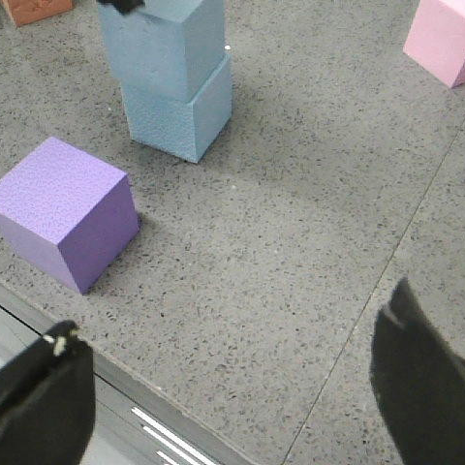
Give the fingertip-relative position of the pebbly block at (165, 47), gripper frame. Report lengths in centimeters.
Answer: left 3.7, up 6.7, forward 21.0
